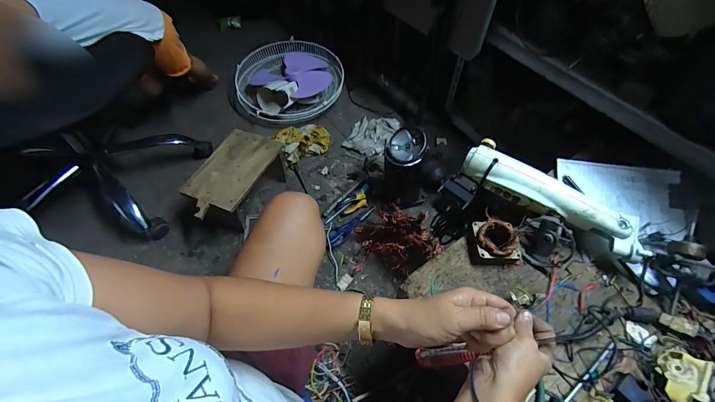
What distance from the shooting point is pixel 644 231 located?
59.5cm

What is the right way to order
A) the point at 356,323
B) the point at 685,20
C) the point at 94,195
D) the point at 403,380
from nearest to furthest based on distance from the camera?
the point at 356,323
the point at 685,20
the point at 403,380
the point at 94,195

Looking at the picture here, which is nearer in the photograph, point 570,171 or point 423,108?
point 570,171

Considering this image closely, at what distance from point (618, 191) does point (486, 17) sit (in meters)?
0.58

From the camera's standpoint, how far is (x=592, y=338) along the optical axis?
0.51 m

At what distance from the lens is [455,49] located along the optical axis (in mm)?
1052

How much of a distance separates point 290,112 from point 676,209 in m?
1.16

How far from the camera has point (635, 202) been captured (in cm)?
62.1

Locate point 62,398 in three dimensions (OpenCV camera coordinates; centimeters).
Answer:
(-15.7, 10.5, 17.2)

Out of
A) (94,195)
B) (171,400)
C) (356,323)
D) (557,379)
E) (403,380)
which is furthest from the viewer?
(94,195)

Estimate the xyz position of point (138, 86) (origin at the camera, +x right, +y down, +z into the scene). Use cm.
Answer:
(-72.0, -37.9, 106.4)

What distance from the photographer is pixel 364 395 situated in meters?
0.72

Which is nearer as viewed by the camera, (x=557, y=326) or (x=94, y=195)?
(x=557, y=326)

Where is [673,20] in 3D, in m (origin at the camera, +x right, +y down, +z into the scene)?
(0.543, -0.311, 0.555)

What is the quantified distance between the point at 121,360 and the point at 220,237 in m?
0.79

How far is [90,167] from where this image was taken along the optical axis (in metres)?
0.95

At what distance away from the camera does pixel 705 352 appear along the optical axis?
482 mm

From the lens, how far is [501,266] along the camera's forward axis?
0.59 metres

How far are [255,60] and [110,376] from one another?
4.740 ft

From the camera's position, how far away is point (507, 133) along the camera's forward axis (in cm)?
108.7

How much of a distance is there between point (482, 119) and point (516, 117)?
138 millimetres

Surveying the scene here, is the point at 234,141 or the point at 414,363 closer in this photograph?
the point at 414,363

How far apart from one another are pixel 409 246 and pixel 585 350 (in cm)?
47.5
